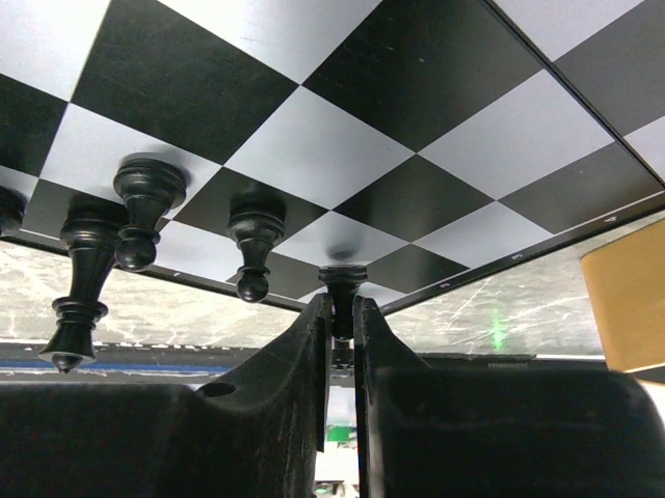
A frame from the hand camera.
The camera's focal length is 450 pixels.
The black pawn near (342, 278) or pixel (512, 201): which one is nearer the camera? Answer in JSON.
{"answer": "pixel (512, 201)"}
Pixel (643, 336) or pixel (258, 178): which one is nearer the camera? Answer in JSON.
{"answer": "pixel (258, 178)"}
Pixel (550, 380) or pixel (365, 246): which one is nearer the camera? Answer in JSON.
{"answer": "pixel (550, 380)"}
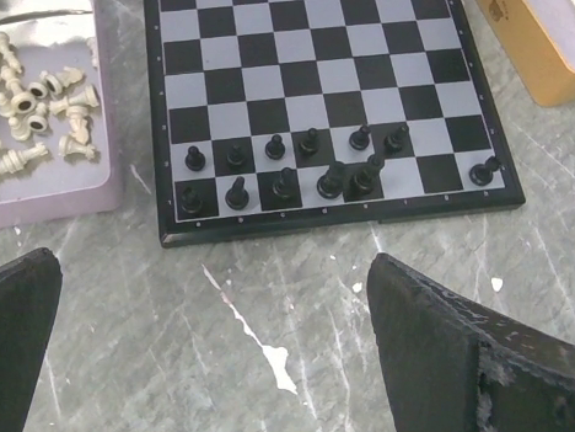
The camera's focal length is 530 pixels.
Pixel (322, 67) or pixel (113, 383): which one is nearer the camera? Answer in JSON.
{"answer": "pixel (113, 383)"}
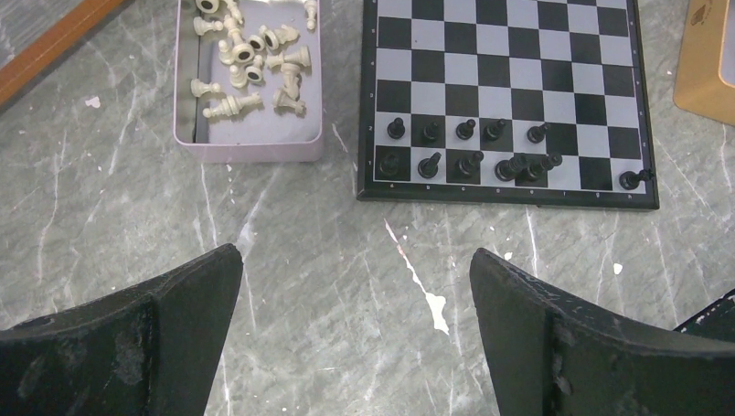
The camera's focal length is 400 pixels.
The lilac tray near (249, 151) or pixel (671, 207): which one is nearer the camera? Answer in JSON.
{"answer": "lilac tray near (249, 151)"}
